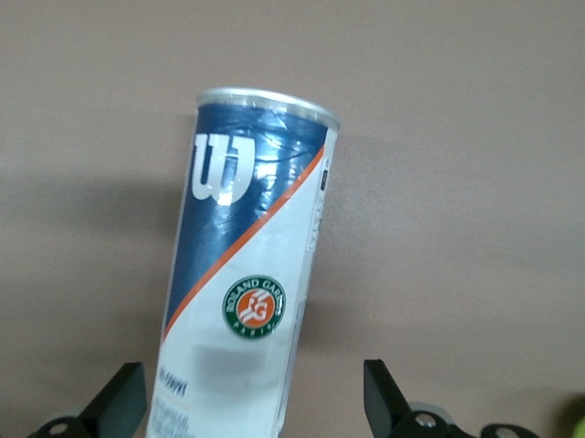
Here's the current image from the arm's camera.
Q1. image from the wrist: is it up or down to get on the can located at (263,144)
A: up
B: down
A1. A

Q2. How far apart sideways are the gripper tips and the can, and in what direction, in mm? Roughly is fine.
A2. 4 mm right

